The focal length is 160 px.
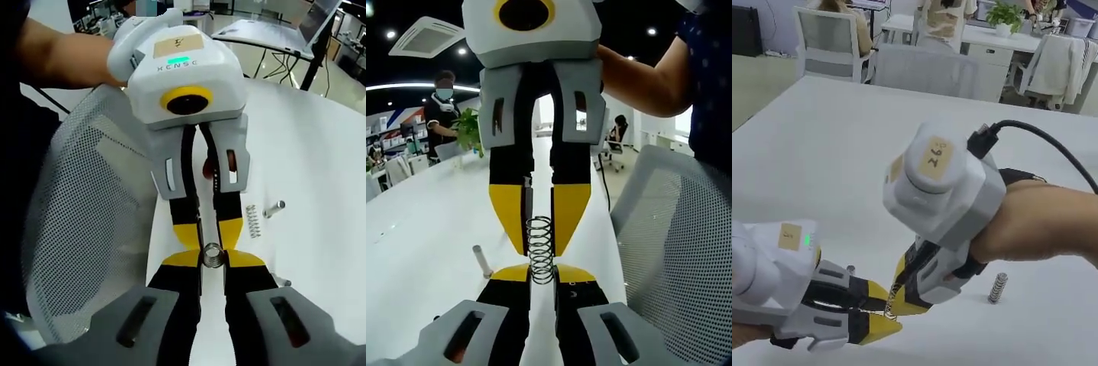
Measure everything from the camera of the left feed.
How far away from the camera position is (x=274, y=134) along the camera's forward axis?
0.962ft

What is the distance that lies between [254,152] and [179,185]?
0.697 feet

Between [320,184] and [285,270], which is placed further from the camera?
[320,184]

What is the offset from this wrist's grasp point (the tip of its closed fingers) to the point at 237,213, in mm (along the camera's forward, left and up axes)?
(1, -22, 34)

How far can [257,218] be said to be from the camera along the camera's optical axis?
9.17 inches

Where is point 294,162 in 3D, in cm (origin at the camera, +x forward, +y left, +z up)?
(26.2, -21.8, 4.2)

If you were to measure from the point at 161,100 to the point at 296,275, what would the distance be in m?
0.293

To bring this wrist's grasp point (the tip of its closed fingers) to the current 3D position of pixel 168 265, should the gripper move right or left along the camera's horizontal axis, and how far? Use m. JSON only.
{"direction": "left", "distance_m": 0.032}

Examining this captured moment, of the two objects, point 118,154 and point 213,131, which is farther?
point 118,154

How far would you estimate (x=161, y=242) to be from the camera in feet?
0.794

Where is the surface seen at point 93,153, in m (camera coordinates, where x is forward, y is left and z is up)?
(0.205, 0.130, 0.041)

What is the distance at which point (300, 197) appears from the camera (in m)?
0.232

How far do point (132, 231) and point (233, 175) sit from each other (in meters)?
0.233

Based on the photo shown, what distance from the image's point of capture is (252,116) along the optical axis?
0.319 metres

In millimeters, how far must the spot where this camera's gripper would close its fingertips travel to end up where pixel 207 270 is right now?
115

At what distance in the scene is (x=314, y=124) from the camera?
29.2 centimetres

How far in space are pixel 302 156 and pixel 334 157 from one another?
11.0 centimetres

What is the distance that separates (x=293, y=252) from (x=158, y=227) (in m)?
0.225

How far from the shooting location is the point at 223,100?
0.074m

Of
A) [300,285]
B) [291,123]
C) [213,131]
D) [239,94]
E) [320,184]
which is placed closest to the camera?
[239,94]

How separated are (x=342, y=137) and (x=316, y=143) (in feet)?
0.423

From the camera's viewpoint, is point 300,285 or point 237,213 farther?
point 300,285

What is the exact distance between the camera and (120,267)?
0.240 m

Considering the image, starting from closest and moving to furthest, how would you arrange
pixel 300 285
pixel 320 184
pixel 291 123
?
1. pixel 300 285
2. pixel 320 184
3. pixel 291 123

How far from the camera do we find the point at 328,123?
29.0cm

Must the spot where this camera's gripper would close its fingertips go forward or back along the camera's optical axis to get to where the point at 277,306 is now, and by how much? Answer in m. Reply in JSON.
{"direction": "back", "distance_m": 0.082}

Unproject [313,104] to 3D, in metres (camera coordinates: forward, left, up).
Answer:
(0.322, -0.382, 0.242)
